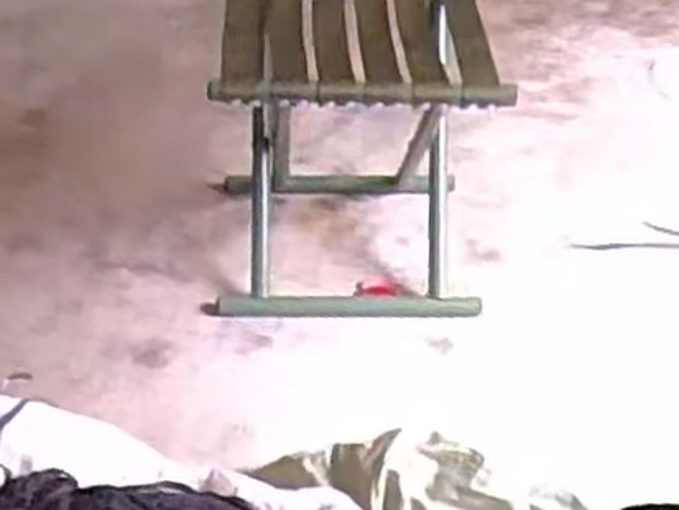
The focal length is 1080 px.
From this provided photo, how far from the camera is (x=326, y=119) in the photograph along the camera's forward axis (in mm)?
1619

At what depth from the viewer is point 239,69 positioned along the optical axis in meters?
1.104

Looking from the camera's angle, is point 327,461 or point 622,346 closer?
point 327,461

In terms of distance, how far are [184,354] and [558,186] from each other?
60.6 centimetres

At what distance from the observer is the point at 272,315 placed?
127.6cm

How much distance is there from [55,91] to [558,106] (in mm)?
815

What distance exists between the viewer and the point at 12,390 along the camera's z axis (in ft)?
3.712

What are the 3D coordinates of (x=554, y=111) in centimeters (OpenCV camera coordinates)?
(32.6, -21.8, 166.0)

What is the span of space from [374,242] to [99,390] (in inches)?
16.28

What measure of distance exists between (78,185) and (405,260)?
52.5 centimetres

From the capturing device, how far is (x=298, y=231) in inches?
56.28

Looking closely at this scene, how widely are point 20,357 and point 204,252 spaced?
266mm

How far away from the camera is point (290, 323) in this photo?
1271 millimetres

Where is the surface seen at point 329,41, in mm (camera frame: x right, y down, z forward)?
(-11, -229, 1168)

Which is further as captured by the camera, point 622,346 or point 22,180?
point 22,180

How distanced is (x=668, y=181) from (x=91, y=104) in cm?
91.9

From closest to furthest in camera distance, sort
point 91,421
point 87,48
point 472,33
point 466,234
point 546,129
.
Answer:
point 91,421 < point 472,33 < point 466,234 < point 546,129 < point 87,48

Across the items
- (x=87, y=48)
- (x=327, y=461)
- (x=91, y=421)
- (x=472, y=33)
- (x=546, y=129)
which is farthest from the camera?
(x=87, y=48)

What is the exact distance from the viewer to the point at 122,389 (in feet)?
3.857

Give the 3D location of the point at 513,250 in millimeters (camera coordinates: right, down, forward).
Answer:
(225, -5, 1410)

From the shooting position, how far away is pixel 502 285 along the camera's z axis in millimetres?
1341

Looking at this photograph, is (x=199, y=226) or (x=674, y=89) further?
(x=674, y=89)

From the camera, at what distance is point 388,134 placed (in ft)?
5.252
